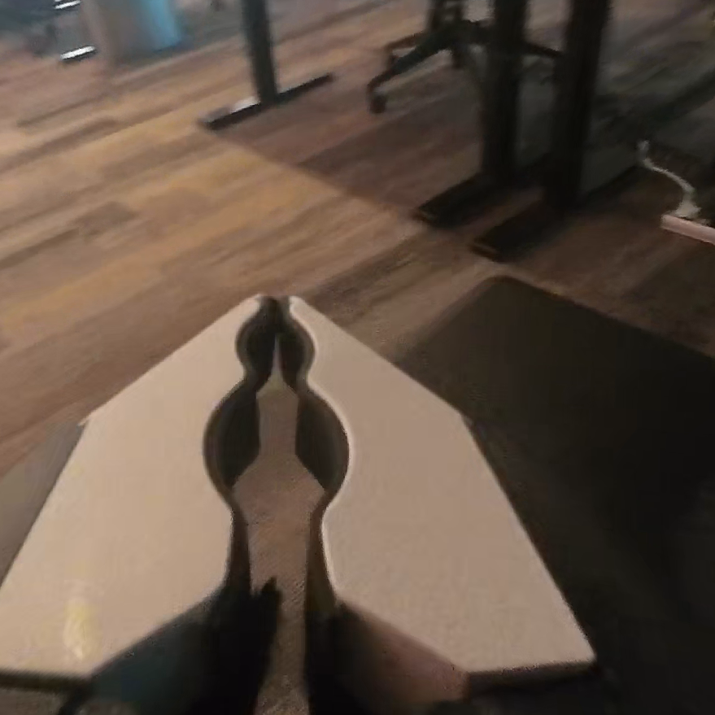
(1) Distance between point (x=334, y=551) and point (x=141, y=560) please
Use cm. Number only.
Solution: 2.2
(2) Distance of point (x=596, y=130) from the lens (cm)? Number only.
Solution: 198.9
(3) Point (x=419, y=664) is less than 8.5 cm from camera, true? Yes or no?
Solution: Yes
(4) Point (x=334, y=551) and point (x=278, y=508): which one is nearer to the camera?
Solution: point (x=334, y=551)
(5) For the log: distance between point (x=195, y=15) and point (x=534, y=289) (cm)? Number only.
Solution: 295.1
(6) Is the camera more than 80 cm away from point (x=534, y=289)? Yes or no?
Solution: Yes
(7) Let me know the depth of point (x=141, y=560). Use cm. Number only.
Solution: 7.2
